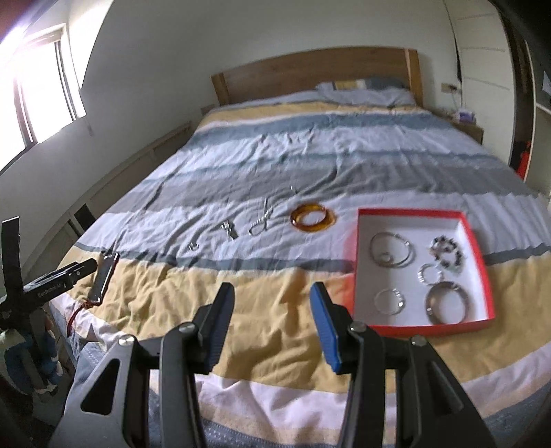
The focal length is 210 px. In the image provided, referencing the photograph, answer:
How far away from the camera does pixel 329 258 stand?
32.2 cm

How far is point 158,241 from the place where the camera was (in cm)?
46.0

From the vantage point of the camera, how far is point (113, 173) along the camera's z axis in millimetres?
1225

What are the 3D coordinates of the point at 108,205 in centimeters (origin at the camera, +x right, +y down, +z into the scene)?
(-121.6, -19.8, 121.3)

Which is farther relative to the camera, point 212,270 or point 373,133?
point 373,133

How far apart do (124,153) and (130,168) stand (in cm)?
14.3

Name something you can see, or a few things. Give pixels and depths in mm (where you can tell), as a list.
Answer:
- striped bedspread [276,293]: 292 mm
- broad metal bangle [447,302]
- amber bangle [312,218]
- dark beaded bracelet [447,254]
- silver chain [263,217]
- thin clear bangle [389,301]

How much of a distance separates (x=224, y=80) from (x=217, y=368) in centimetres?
211.3

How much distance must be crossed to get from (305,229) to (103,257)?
58.0 centimetres

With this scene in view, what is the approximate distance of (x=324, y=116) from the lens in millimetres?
1043

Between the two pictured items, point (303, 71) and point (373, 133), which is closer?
point (373, 133)

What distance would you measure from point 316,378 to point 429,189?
44.0 centimetres

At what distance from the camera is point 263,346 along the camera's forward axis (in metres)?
0.228

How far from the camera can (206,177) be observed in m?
0.692

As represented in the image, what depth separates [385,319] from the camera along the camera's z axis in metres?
0.227

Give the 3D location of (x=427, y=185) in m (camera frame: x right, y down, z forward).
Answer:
(0.360, -0.109, 0.385)

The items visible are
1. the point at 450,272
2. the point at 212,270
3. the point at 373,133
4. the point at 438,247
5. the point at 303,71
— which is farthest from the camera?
the point at 303,71

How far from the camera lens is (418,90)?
3.712 feet
